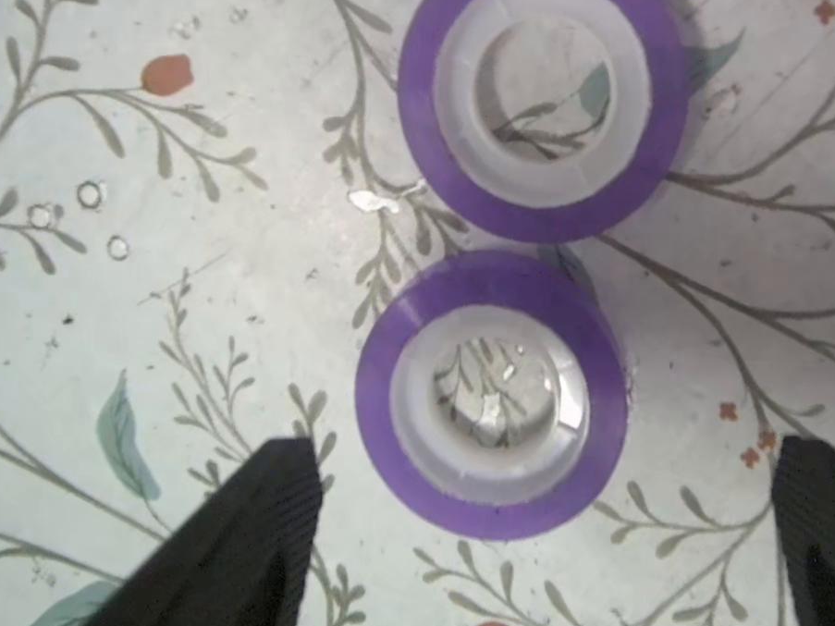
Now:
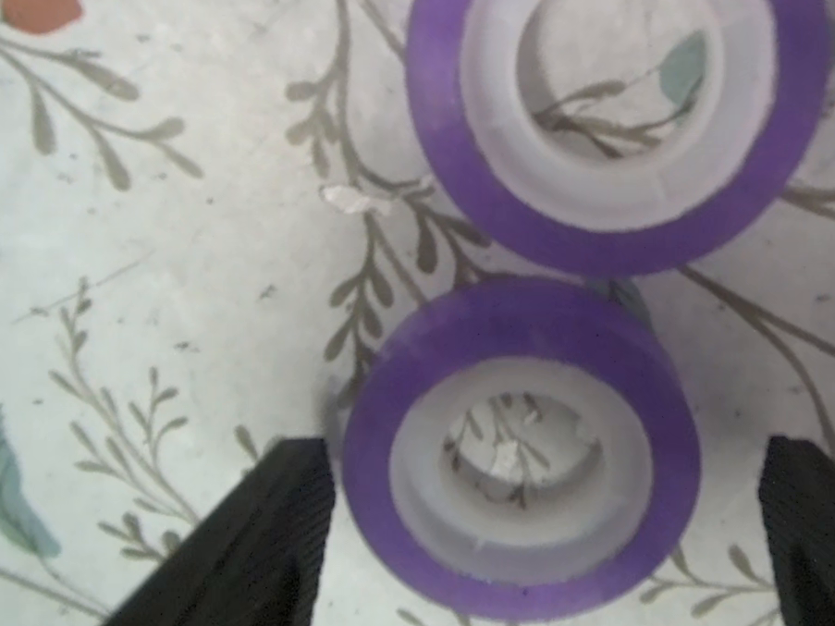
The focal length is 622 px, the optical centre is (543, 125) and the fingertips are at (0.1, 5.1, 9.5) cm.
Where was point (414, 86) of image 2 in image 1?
[404, 112]
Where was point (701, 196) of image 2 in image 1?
[609, 178]
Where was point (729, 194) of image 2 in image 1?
[629, 175]
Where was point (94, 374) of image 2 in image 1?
[190, 344]
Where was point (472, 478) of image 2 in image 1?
[466, 426]
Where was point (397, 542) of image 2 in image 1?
[397, 465]
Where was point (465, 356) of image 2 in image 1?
[441, 307]
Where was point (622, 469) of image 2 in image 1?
[571, 406]
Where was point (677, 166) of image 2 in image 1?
[592, 158]
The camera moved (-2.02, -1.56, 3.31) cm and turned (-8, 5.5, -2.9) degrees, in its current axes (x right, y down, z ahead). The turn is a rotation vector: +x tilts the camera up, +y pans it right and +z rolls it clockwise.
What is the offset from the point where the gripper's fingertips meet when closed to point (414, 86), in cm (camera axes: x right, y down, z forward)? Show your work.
Same point in image 1: (404, 112)
Lens distortion: small
Without the rotation = (404, 112) rotated by (8, -5.5, 2.9) degrees = (340, 14)
Disparity in x = 340 - 414 = -74 px
Pixels from centre = 340 - 543 = -203 px
Depth = (focal length * move right - pixels from centre * move ahead) / disparity = (622 * (-2.02) - (-203) * 3.31) / (-74) = (-1256.44 - (-671.93)) / (-74) = -584.51 / (-74) = 7.9 cm
Right of the camera = (x - centre x) * depth / focal length = (414 - 543) * 7.9 / 622 = -1.6 cm
Down from the camera = (y - centre y) * depth / focal length = (86 - 125) * 7.9 / 622 = -0.5 cm
Offset = (right, down, depth) - fingertips = (-1.6, -0.5, 7.9) - (0.1, 5.1, 9.5) = (-1.7, -5.6, -1.6) cm
Between the fingers? no
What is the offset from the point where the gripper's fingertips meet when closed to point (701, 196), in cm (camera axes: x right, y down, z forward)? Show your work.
Same point in image 1: (609, 178)
Lens distortion: small
Without the rotation = (609, 178) rotated by (8, -5.5, 2.9) degrees = (548, 93)
Disparity in x = 548 - 701 = -153 px
Pixels from centre = 548 - 543 = 5 px
Depth = (focal length * move right - pixels from centre * move ahead) / disparity = (622 * (-2.02) - 5 * 3.31) / (-153) = (-1256.44 - 16.55) / (-153) = -1272.99 / (-153) = 8.3 cm
Right of the camera = (x - centre x) * depth / focal length = (701 - 543) * 8.3 / 622 = 2.1 cm
Down from the camera = (y - centre y) * depth / focal length = (196 - 125) * 8.3 / 622 = 0.9 cm
Offset = (right, down, depth) - fingertips = (2.1, 0.9, 8.3) - (0.1, 5.1, 9.5) = (2.0, -4.2, -1.2) cm
Between the fingers? no
